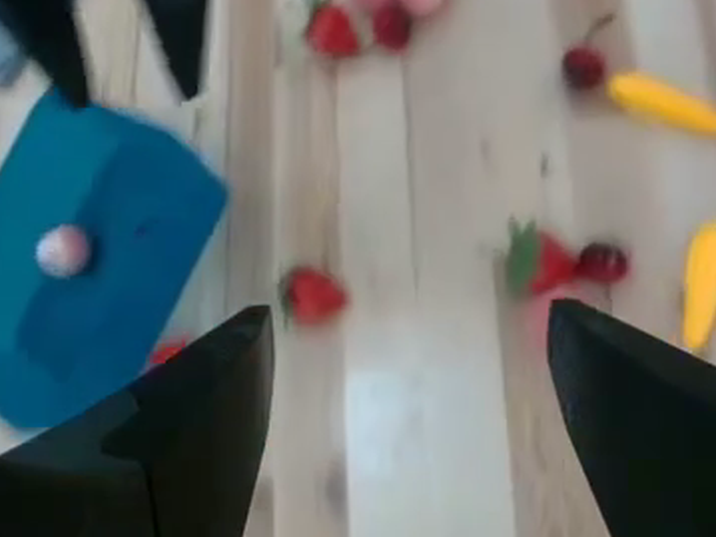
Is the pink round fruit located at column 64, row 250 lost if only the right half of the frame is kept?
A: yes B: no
A
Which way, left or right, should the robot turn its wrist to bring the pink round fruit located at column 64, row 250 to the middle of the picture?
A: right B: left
B
